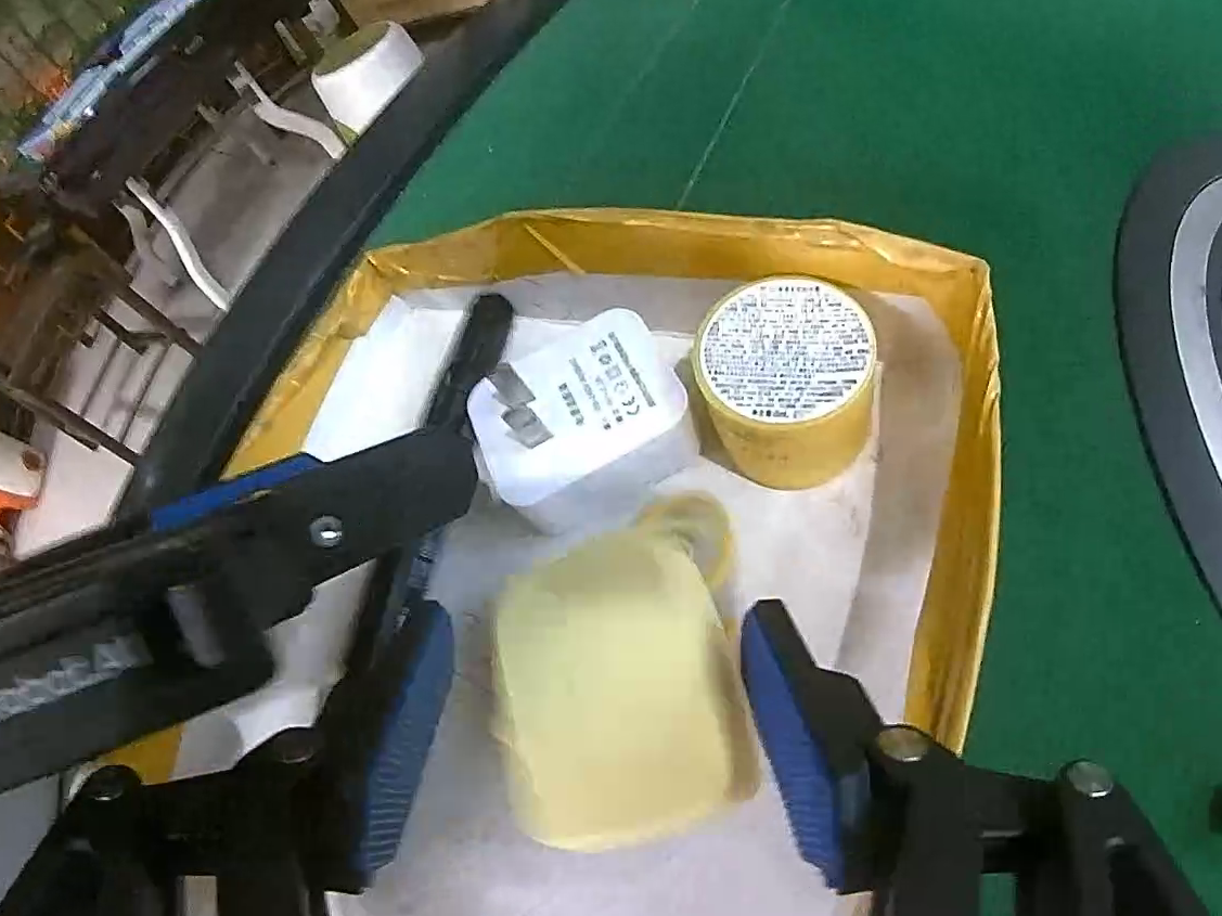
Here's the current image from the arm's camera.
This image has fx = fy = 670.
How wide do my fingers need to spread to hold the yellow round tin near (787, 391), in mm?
40 mm
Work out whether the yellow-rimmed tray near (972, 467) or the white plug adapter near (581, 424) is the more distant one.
the white plug adapter
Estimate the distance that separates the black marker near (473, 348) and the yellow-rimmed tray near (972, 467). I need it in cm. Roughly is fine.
14 cm
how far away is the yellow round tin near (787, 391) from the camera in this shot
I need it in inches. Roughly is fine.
5 in
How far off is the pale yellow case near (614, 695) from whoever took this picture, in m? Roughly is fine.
0.12 m
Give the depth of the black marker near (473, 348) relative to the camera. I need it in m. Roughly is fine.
0.19 m
